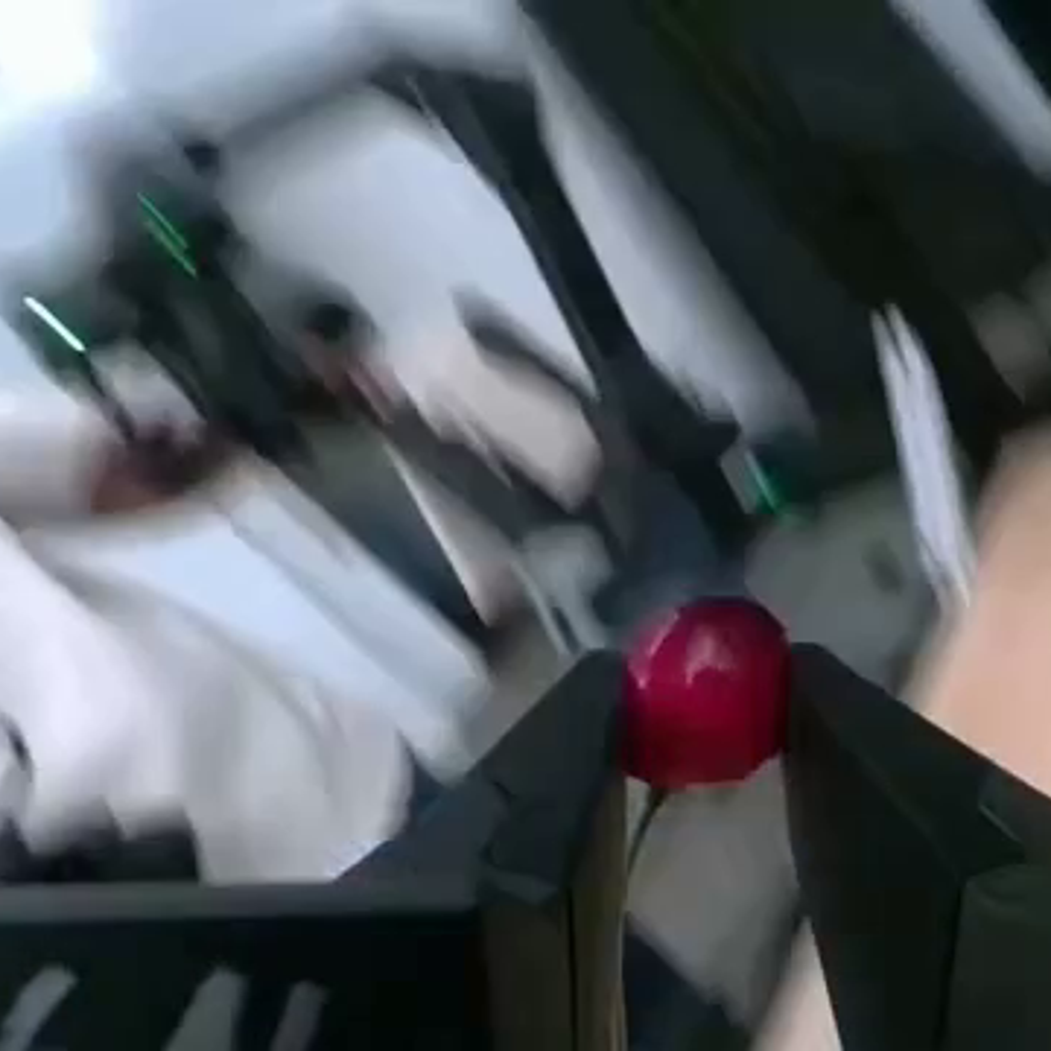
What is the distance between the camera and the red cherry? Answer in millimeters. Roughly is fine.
93 millimeters
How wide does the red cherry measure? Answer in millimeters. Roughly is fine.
16 millimeters
